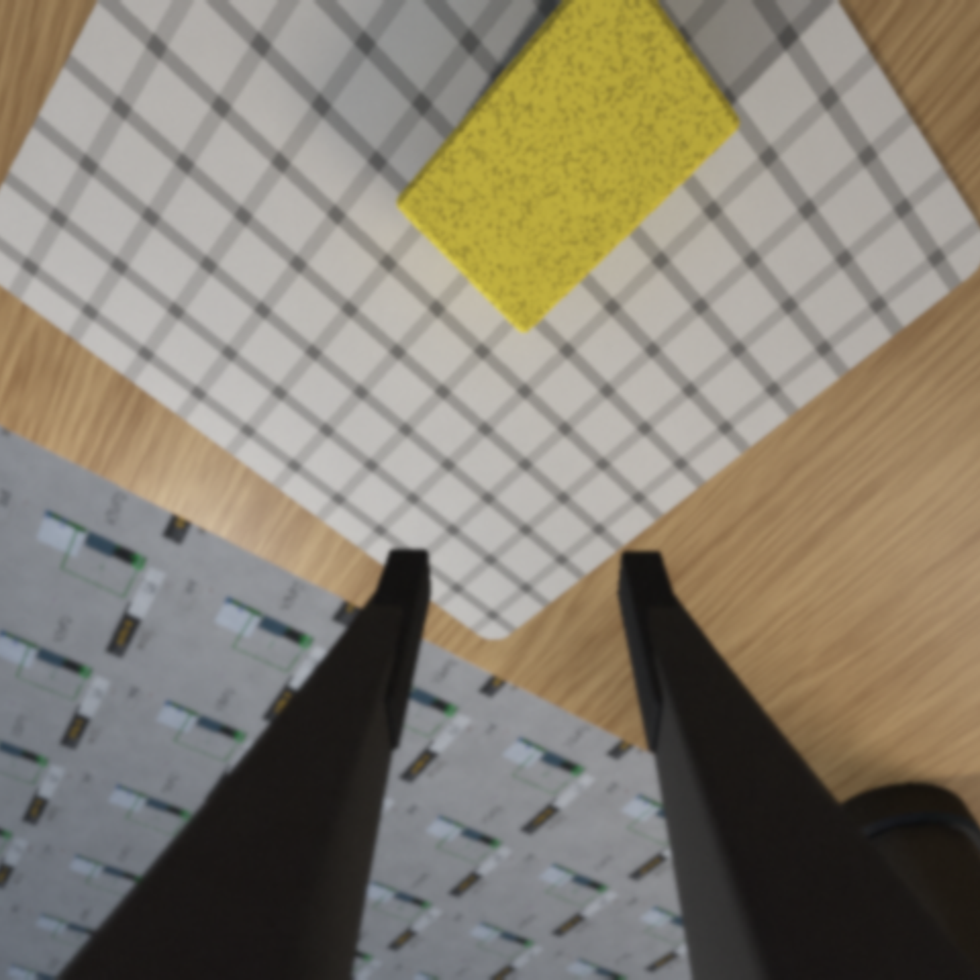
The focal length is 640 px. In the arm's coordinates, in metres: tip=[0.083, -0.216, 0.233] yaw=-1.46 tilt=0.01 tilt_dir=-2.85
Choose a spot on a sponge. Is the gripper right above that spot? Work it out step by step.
Sponge: at (568, 154)
Spot straight below the gripper: (525, 327)
Gap right in the picture ≈ 0.012 m
Gap up in the picture ≈ 0.059 m
Picture right, in the arm's axes = (cos(yaw), sin(yaw)) = (cos(-1.46), sin(-1.46)) = (0.111, -0.994)
Picture up, in the arm's axes = (-sin(yaw), cos(yaw)) = (0.994, 0.111)
Move = gap right * picture right + gap up * picture up = 0.012 * (0.111, -0.994) + 0.059 * (0.994, 0.111) = (0.060, -0.005) m
New position = tip + move = (0.083, -0.216) + (0.060, -0.005) = (0.143, -0.221) m
Distance to move = sqrt(0.060^2 + (-0.005)^2) = 0.060 m
Lined up (within 0.02 m)? 0.060 >= 0.02, so no
